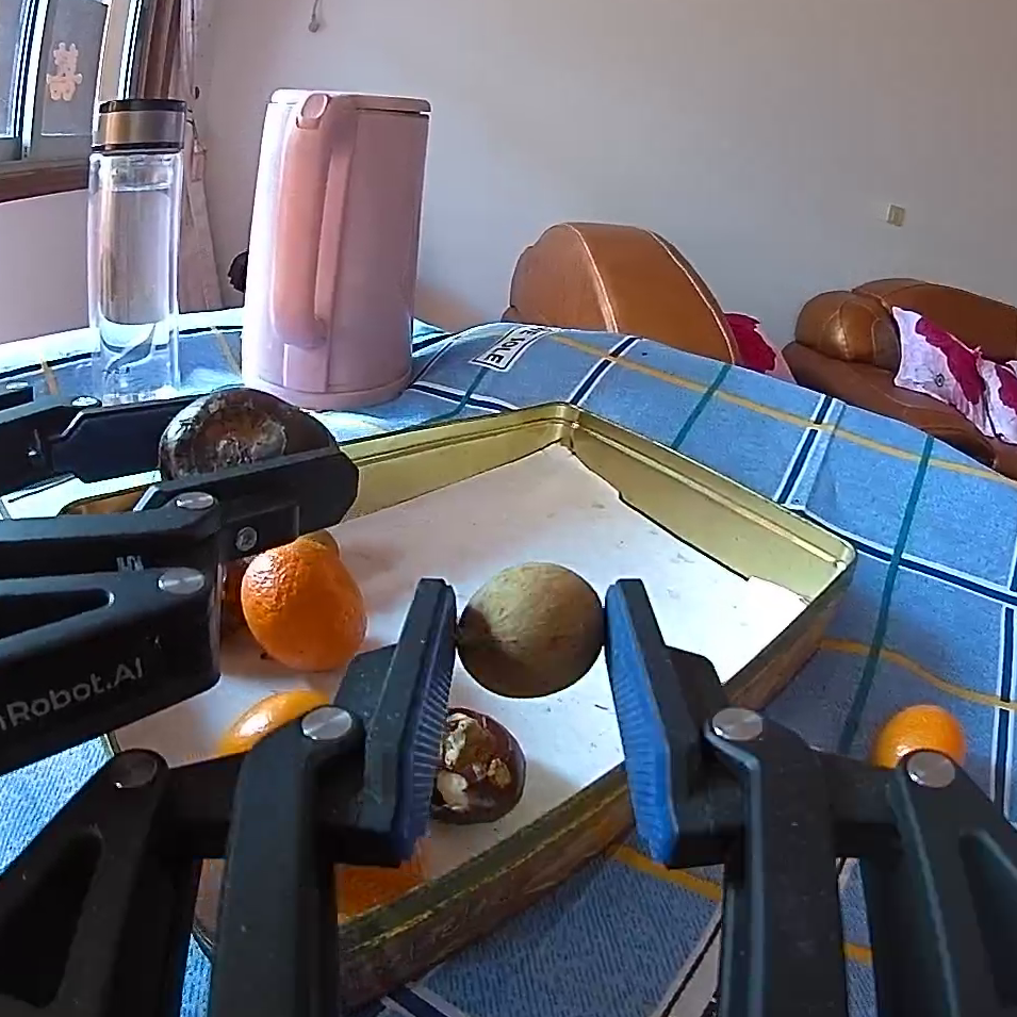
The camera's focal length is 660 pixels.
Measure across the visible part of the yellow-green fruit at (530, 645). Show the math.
Actual size ≈ 2.5 cm
Edge pixels: (530, 563), (530, 696)
Size in the image = 696 - 563 = 133 px
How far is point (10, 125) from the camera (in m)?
1.168
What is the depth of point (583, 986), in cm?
12.3
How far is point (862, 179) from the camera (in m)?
2.363
